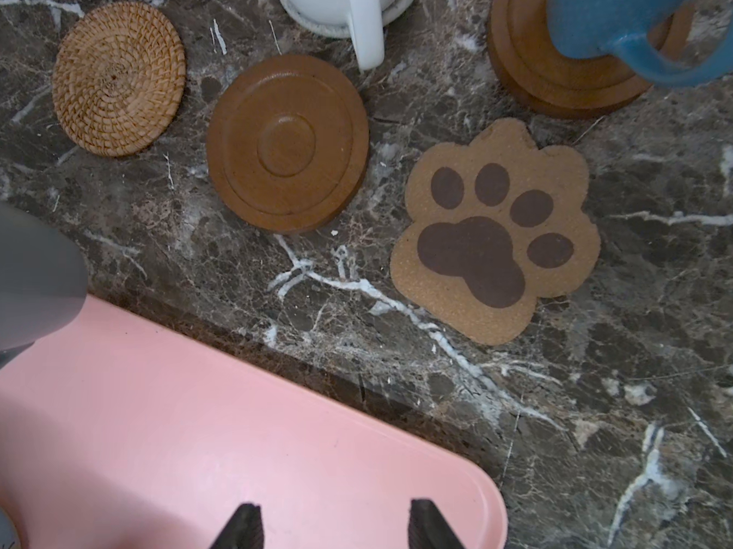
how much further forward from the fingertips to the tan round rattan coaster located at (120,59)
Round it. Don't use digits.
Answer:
Twenty-six centimetres.
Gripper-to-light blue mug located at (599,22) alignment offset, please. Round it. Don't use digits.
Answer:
Right: thirteen centimetres / up: thirteen centimetres.
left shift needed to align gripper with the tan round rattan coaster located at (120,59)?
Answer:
Yes.
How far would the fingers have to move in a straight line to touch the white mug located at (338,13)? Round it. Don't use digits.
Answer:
Twenty-five centimetres.
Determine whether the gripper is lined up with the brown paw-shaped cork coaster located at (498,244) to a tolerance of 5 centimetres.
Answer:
No.
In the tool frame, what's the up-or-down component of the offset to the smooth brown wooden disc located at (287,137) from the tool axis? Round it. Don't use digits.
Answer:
Up: eight centimetres.
